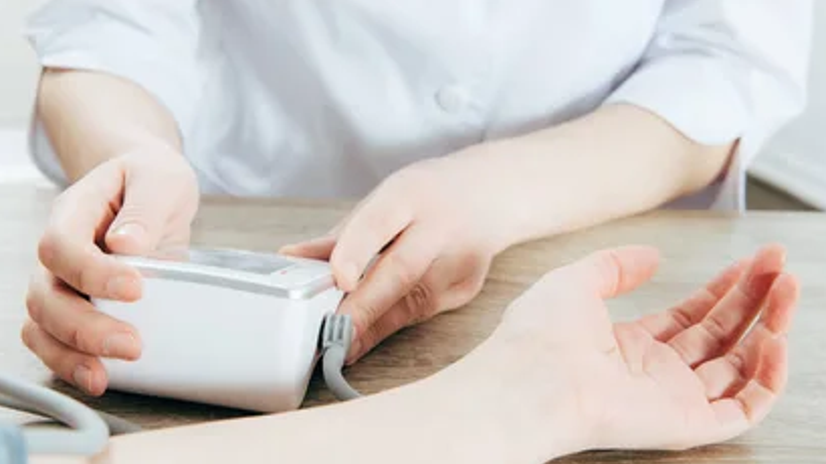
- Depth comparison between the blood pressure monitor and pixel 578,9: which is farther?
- Pixel 578,9
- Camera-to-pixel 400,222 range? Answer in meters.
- 0.981 m
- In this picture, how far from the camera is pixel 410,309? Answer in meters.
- 0.974 m
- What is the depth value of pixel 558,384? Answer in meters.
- 0.842 m
